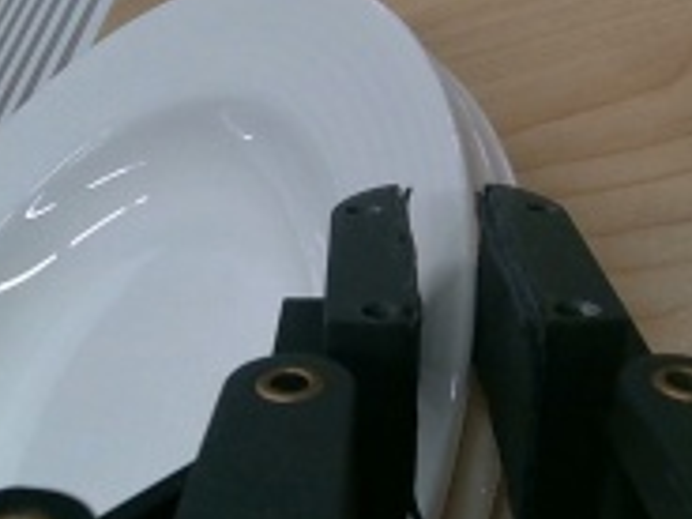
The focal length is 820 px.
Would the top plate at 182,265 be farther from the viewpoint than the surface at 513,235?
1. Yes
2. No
1
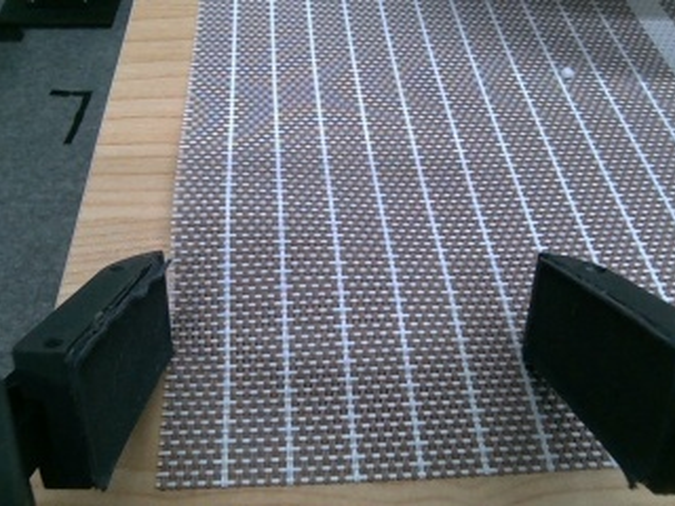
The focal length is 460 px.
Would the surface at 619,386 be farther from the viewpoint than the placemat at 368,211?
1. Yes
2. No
2
